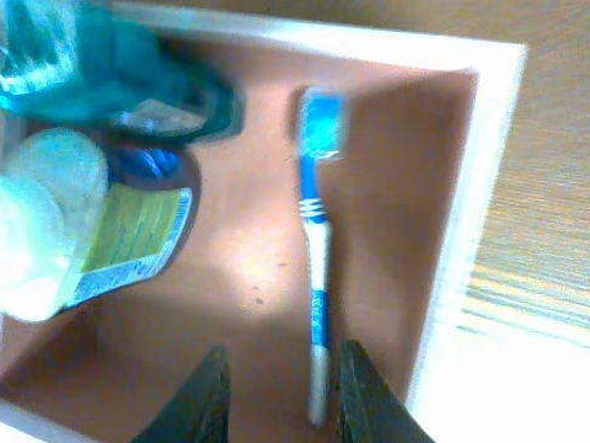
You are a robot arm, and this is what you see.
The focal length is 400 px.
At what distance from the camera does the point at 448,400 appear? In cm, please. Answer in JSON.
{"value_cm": 22.5}
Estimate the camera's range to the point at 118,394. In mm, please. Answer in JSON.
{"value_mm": 225}
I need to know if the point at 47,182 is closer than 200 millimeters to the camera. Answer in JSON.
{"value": true}
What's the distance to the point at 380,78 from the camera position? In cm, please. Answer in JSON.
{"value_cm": 18.4}
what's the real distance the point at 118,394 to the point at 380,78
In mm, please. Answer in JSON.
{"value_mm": 222}
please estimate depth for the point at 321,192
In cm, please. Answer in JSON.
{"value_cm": 23.0}
